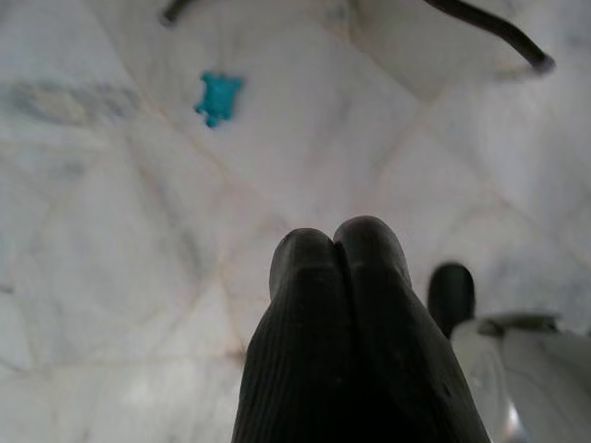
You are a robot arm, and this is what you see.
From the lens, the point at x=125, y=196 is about 71.1 cm away.
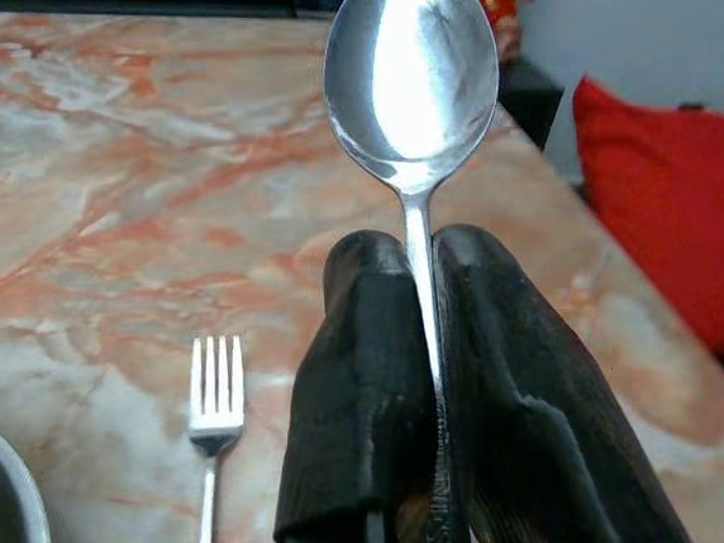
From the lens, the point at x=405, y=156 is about 11.8 cm away.
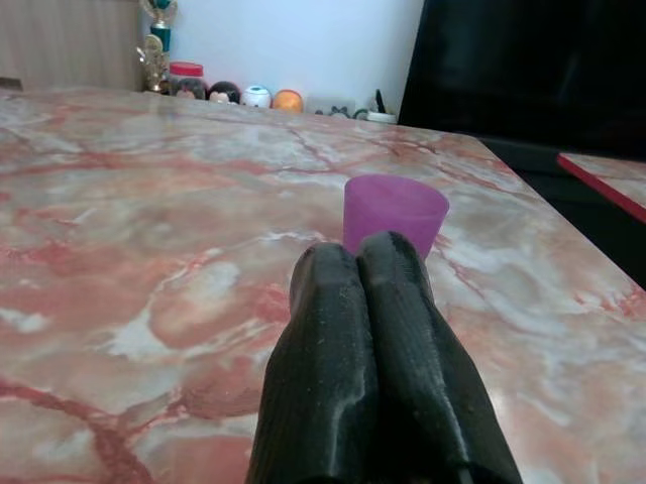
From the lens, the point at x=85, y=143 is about 54.3 cm away.
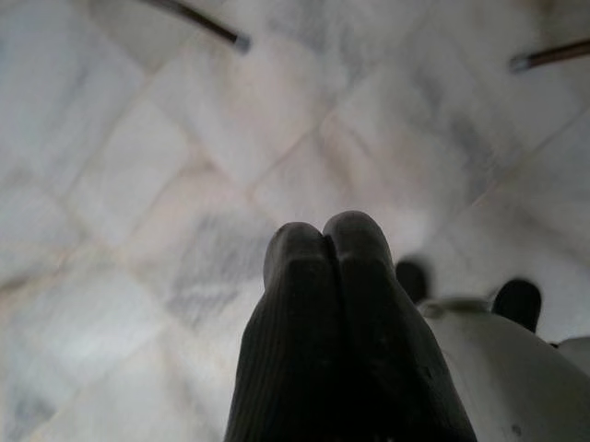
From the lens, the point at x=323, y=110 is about 65.6 cm away.
